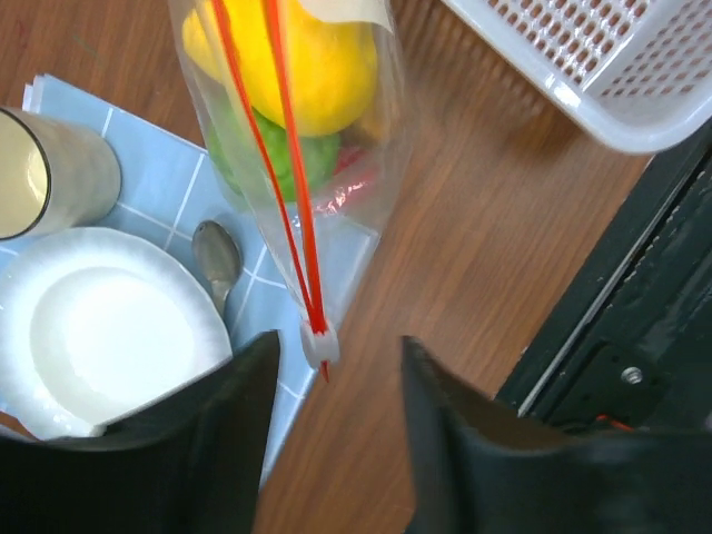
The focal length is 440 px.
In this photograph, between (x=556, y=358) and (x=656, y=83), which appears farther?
(x=556, y=358)

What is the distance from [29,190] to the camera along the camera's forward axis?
1.150 ft

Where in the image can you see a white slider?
(319, 342)

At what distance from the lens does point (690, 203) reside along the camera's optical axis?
1.108 ft

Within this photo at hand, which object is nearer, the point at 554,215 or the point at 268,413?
the point at 268,413

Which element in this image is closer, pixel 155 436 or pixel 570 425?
pixel 155 436

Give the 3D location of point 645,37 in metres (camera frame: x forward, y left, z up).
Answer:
(0.313, -0.206, 0.170)

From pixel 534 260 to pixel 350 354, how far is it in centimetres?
17.4

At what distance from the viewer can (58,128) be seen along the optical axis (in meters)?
0.30

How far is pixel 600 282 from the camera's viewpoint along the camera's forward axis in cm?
35.9

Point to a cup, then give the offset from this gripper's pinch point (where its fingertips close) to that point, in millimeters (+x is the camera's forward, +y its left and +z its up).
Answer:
(50, 172), offset (128, 193, 87)

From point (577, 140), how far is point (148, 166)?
0.35 meters

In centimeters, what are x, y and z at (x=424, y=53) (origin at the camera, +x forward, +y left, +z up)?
(32.9, -4.7, 16.5)

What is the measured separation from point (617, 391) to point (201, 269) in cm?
36.5

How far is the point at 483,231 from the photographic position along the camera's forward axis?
1.160ft

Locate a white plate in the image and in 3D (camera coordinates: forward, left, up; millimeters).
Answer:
[100, 334], at (375, 229, -56)

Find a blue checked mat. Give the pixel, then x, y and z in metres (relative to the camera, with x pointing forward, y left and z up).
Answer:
[167,184], at (0.358, 0.163, 0.072)

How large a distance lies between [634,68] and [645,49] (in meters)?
0.02

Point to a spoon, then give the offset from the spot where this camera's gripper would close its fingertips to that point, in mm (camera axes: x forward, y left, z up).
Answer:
(217, 256), offset (196, 108, 36)

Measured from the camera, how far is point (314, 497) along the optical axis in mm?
412

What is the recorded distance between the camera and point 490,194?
13.68 inches

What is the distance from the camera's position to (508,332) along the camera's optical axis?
36.9 cm
